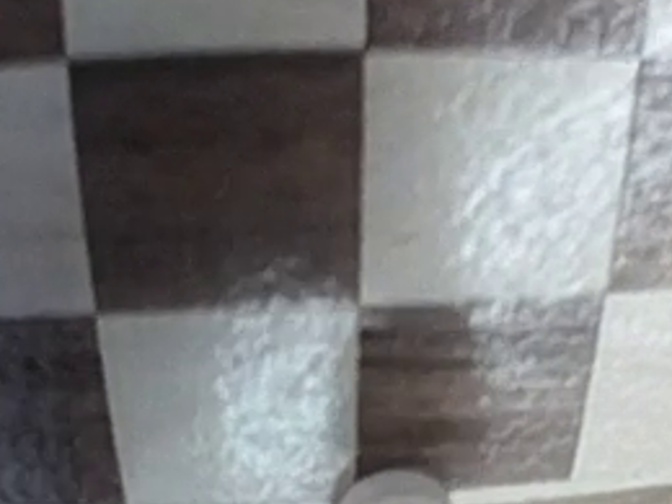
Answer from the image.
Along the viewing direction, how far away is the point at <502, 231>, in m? 0.098 meters
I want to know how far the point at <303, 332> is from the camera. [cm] 10.2 centimeters
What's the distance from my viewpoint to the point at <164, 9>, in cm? 8.4 centimeters
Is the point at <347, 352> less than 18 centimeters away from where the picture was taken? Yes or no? yes
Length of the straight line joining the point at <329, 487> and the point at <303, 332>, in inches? 1.0 inches
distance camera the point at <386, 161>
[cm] 9.3 centimeters
